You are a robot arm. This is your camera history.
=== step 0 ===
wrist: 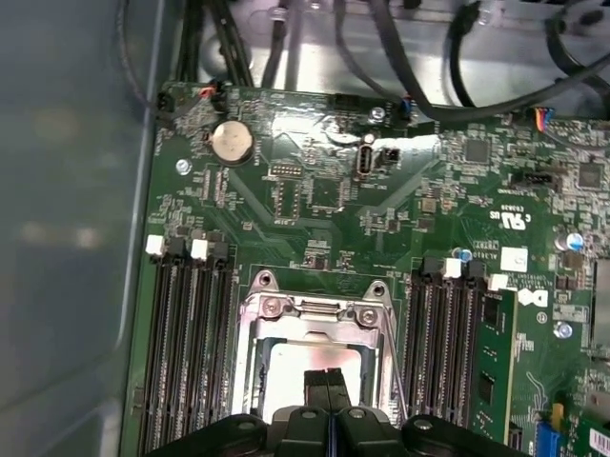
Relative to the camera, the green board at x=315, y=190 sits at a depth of 0.189 meters.
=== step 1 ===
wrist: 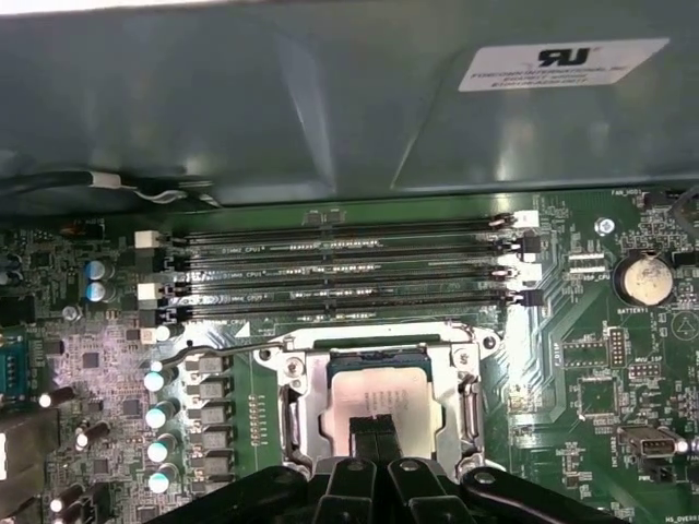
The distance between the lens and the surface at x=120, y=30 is 0.061 meters.
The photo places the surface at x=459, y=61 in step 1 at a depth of 0.071 meters.
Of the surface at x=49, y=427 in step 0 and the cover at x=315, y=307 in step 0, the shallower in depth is the surface at x=49, y=427 in step 0.
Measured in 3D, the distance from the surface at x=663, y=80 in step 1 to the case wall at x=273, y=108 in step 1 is 0.077 meters.
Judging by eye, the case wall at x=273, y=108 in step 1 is 0.091 meters from the camera.
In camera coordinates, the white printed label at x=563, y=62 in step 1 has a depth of 0.073 meters.
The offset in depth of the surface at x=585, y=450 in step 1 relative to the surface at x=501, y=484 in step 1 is 0.077 meters.
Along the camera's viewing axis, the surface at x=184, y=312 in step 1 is 0.179 meters out.
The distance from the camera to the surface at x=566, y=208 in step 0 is 0.189 meters.
